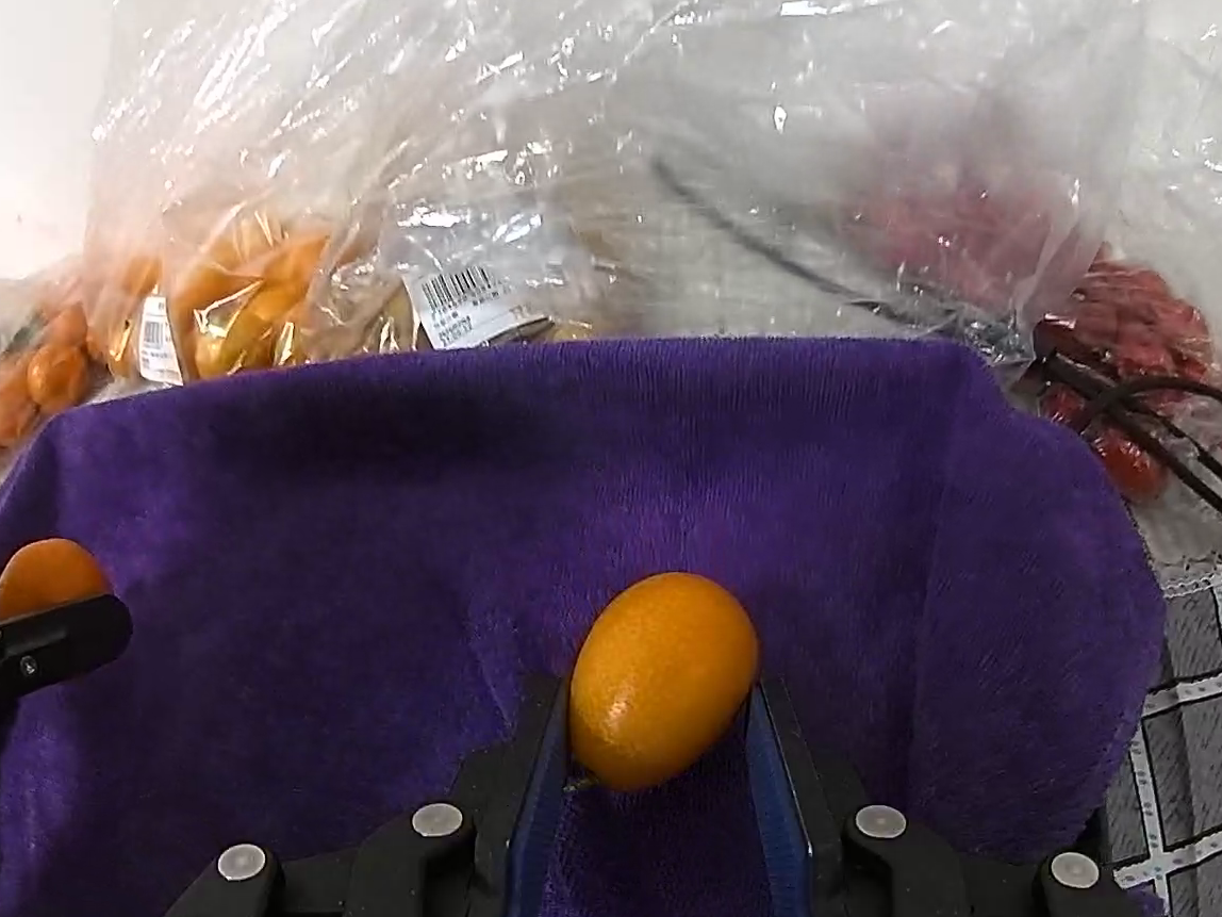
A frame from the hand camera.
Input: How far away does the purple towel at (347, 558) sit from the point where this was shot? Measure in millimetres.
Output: Depth: 163 millimetres.
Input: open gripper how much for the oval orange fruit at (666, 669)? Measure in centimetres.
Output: I'd say 2.9 centimetres.
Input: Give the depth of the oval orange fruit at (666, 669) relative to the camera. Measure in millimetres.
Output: It's about 108 millimetres away.
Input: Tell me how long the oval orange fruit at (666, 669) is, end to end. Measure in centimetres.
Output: About 4.1 centimetres.
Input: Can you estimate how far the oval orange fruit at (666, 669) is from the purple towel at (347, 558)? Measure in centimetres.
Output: Just about 10.2 centimetres.
